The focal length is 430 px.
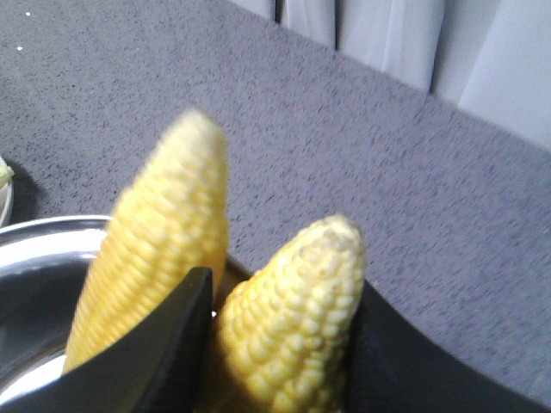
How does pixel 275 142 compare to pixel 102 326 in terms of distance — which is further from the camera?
pixel 275 142

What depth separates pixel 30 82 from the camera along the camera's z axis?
19.24 inches

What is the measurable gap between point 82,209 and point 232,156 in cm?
13.9

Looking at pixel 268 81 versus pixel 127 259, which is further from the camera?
pixel 268 81

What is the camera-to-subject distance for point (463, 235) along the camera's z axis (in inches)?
12.93

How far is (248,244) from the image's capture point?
1.114ft

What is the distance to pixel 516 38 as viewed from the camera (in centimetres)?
32.2

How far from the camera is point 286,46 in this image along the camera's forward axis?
1.609ft

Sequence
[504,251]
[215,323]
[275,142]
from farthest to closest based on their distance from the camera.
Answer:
1. [275,142]
2. [504,251]
3. [215,323]

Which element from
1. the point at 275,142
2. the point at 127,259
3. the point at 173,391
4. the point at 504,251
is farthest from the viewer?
the point at 275,142

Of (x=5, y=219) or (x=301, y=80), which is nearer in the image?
(x=5, y=219)

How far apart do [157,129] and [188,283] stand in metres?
0.347

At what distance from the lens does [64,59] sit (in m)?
0.510

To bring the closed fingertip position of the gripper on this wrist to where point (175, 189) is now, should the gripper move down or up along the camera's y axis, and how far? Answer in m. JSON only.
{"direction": "up", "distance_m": 0.031}

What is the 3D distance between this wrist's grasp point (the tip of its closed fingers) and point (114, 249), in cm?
5.4

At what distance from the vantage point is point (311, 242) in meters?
0.093

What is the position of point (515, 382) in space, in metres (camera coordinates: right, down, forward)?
(0.148, 0.118, 0.267)

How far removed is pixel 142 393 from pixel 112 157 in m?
0.377

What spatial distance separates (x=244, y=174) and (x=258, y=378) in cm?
29.6

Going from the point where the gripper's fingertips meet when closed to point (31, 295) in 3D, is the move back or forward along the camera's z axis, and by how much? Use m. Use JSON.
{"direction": "forward", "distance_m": 0.083}

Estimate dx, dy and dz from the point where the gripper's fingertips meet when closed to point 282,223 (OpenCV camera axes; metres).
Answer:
(0.006, -0.005, 0.228)

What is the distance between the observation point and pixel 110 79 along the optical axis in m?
0.480

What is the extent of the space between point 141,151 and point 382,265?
0.806 feet

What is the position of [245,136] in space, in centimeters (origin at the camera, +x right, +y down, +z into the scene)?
(-2.9, -5.5, 41.1)

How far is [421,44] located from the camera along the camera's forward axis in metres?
0.388

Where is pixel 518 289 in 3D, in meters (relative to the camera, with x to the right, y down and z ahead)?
(0.169, 0.068, 0.300)

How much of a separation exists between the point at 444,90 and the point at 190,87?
0.849ft
